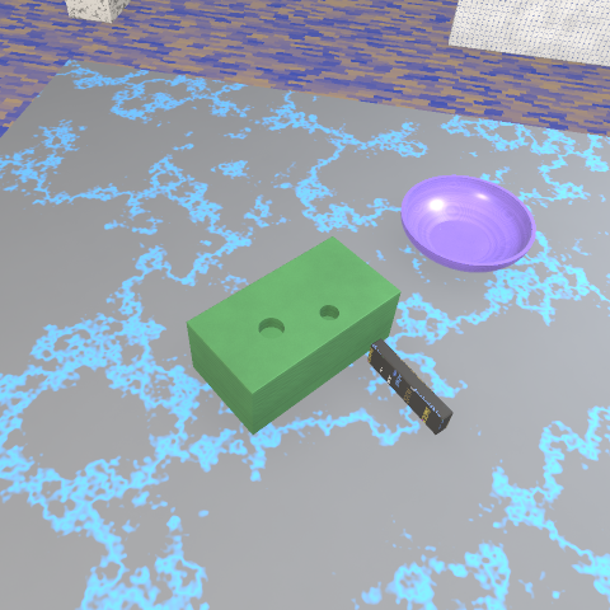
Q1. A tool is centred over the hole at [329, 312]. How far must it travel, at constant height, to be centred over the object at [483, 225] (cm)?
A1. 16.6

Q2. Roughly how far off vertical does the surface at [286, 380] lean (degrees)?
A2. 0

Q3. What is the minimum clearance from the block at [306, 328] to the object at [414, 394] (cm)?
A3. 0.5

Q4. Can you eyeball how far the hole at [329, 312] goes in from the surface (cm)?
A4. 1.1

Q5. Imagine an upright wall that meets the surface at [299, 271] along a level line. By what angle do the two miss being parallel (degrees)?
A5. 90

